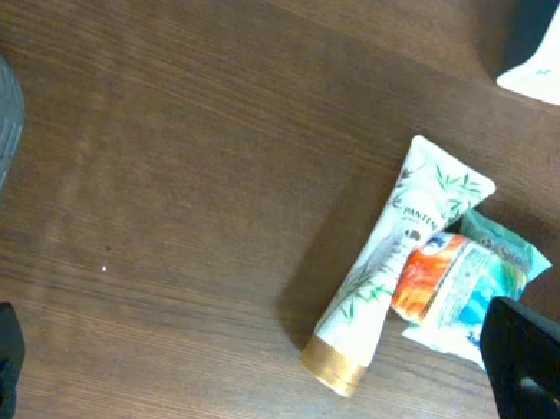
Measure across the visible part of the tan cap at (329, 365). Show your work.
Actual size ~ 4.5 cm
Endpoints: (305, 350), (356, 383)
Apparent size = sqrt((356 - 305)**2 + (383 - 350)**2) = 61 px
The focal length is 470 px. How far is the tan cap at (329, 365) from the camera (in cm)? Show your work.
Distance from the camera = focal length * actual size / apparent size = 470 * 4.5 / 61 = 34.7 cm
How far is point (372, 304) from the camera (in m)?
0.362
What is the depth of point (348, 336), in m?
0.356
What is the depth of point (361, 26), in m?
0.407
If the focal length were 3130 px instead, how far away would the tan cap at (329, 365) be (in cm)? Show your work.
Distance from the camera = focal length * actual size / apparent size = 3130 * 4.5 / 61 = 230.9 cm
